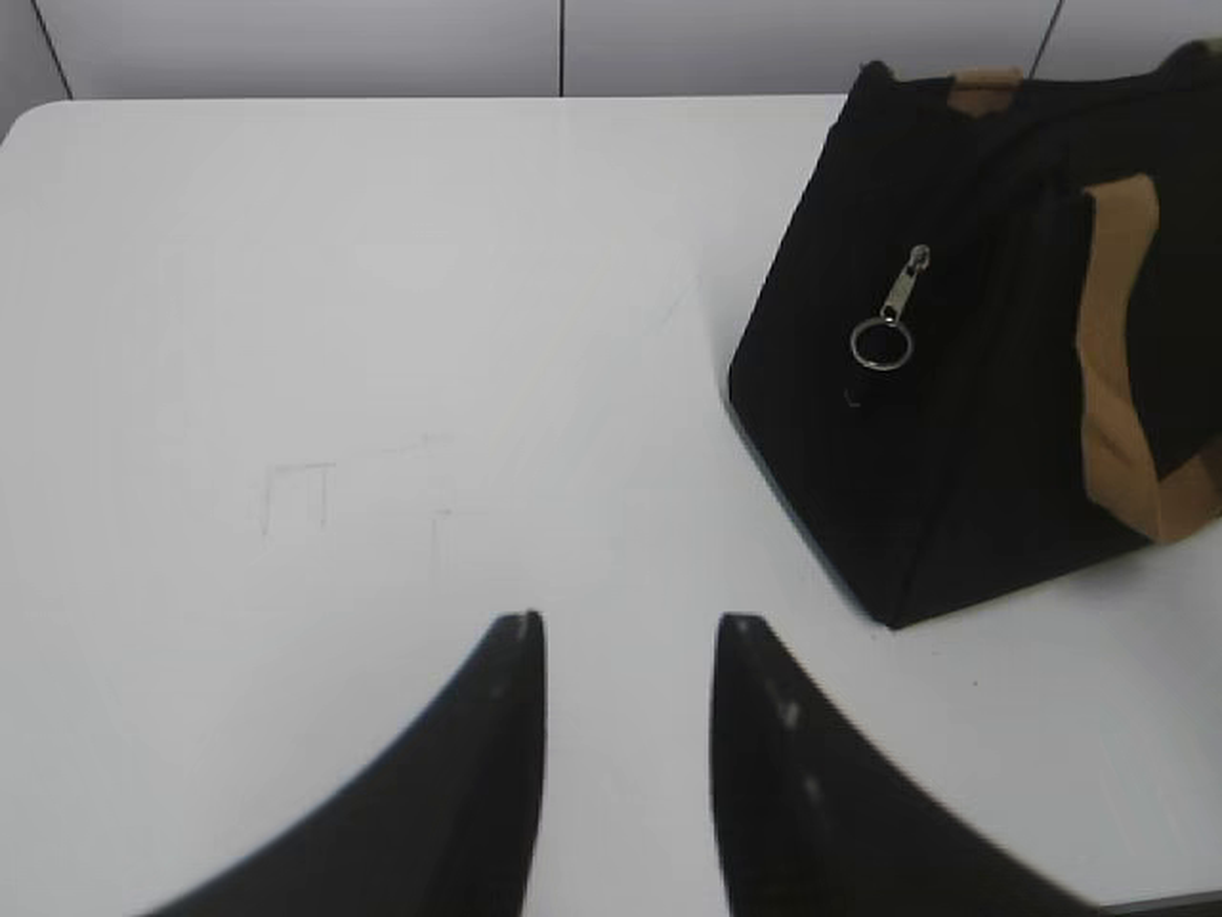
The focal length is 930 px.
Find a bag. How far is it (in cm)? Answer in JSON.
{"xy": [978, 363], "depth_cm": 31.5}
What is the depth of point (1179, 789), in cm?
35.5
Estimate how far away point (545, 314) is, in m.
0.532
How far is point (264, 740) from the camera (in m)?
0.356
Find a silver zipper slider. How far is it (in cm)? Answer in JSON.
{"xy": [892, 352], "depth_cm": 34.7}
